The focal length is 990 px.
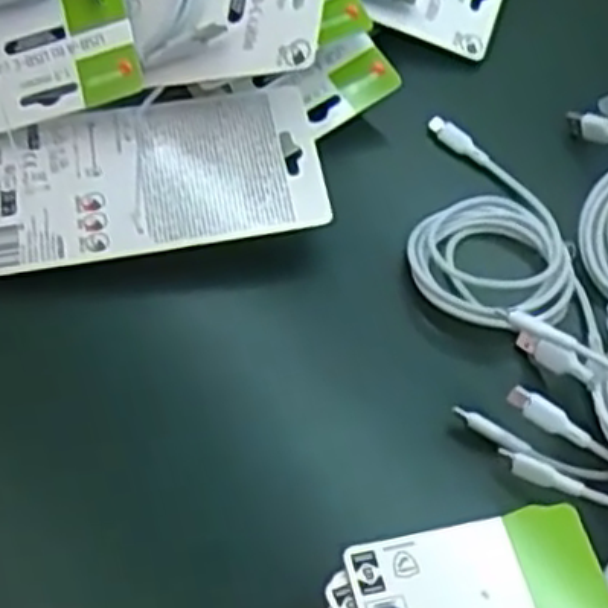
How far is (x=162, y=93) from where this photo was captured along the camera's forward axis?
0.545 meters

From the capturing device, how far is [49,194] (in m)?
0.518

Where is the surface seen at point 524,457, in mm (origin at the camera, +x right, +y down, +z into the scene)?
(100, 70, 452)

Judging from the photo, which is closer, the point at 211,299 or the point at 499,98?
the point at 211,299

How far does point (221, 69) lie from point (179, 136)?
0.043m

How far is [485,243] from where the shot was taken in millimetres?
542

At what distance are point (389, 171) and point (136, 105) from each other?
14.6 cm

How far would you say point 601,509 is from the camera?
44.1cm

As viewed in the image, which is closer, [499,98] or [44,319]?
[44,319]

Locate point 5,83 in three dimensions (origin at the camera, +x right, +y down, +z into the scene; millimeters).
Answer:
(-158, -116, 534)

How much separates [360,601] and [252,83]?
31.3 centimetres

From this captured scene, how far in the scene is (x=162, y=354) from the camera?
53.1 cm

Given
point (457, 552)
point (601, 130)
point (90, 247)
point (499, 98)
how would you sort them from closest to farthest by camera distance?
point (457, 552) → point (90, 247) → point (601, 130) → point (499, 98)

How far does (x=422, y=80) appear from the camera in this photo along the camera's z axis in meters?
0.628

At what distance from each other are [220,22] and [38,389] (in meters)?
0.216

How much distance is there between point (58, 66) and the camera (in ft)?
1.755

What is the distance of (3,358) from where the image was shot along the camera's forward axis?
1.727 ft

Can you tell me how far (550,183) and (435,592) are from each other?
0.356 metres

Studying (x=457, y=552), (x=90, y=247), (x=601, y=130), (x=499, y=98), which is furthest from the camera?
(x=499, y=98)

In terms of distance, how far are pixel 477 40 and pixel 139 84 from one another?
20.8 centimetres

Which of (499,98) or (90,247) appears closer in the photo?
(90,247)

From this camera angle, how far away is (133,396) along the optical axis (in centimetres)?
54.5

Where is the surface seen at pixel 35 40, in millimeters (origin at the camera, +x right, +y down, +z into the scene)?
(-143, -139, 540)
